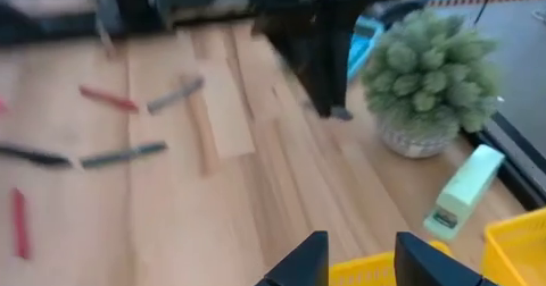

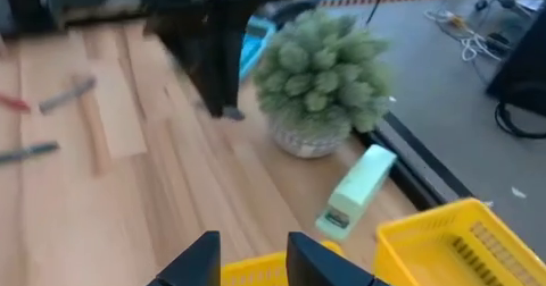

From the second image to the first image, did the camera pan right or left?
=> Left
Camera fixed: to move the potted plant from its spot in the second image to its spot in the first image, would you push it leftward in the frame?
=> No
